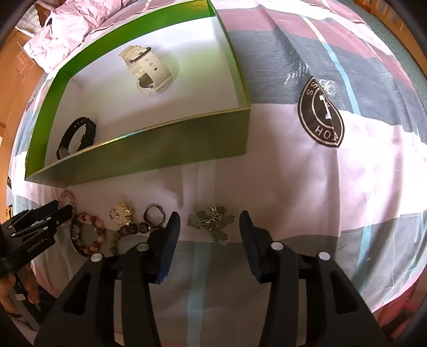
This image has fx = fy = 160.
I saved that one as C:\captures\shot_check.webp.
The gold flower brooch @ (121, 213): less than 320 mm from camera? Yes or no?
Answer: Yes.
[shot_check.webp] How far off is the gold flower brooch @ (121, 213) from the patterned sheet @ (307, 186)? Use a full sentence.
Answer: As the crow flies, the patterned sheet @ (307, 186) to the gold flower brooch @ (121, 213) is 174 mm.
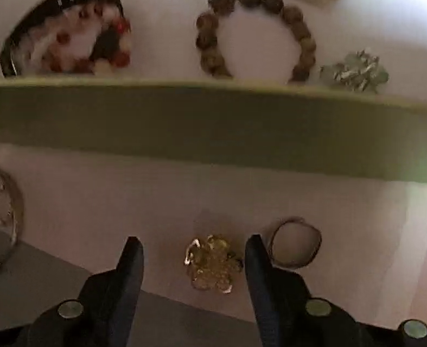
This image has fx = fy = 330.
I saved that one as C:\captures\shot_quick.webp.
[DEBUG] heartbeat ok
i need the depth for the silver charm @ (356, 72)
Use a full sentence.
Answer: The camera sees the silver charm @ (356, 72) at a depth of 126 mm.
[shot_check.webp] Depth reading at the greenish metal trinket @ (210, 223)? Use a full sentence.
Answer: The greenish metal trinket @ (210, 223) sits 135 mm from the camera.
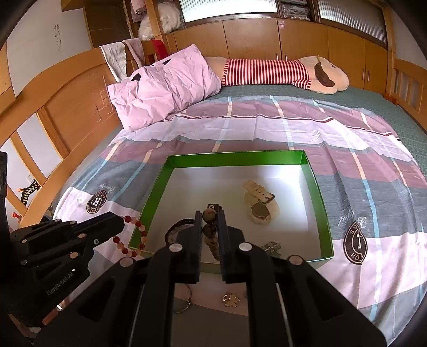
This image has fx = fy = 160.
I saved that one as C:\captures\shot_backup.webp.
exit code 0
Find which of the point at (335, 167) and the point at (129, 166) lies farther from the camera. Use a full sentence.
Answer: Between the point at (335, 167) and the point at (129, 166), the one lying at greater depth is the point at (129, 166).
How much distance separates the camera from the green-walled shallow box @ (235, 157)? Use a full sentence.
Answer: The distance between the lens and the green-walled shallow box @ (235, 157) is 307 mm.
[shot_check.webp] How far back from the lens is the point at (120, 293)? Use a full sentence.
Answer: From the lens, the point at (120, 293) is about 132 mm away.
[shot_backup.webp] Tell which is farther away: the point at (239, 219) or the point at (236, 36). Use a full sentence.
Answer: Of the point at (239, 219) and the point at (236, 36), the more distant from the viewpoint is the point at (236, 36).
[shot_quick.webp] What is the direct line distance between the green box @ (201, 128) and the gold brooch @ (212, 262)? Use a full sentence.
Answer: In the real scene, the green box @ (201, 128) and the gold brooch @ (212, 262) are separated by 57 mm, point to point.
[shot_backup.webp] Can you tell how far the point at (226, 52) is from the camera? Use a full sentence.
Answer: The scene depth at the point at (226, 52) is 932 mm.
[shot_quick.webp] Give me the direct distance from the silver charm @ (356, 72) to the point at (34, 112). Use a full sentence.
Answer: Going straight from the silver charm @ (356, 72) to the point at (34, 112) covers 125 mm.
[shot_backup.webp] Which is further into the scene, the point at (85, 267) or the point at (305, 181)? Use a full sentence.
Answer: Checking the point at (85, 267) against the point at (305, 181), the farther from the camera turns out to be the point at (305, 181).
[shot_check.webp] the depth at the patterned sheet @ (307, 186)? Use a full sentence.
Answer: Looking through the camera, the patterned sheet @ (307, 186) is about 125 mm away.
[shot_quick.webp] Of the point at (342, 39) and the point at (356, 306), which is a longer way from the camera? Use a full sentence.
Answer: Between the point at (342, 39) and the point at (356, 306), the one lying at greater depth is the point at (342, 39).
